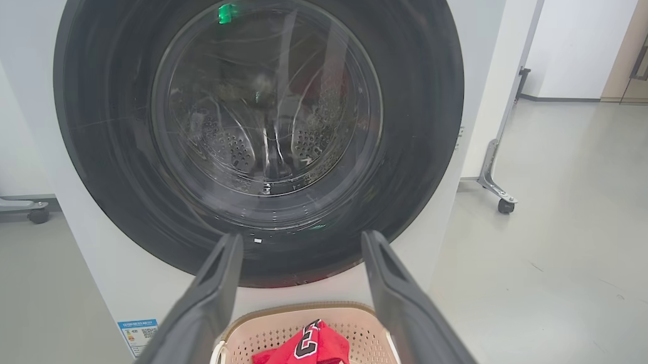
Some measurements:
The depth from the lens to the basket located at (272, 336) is 53.1 cm.
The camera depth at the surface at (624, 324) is 71.3 cm.
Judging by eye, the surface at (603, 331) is 69.6 cm from the camera.
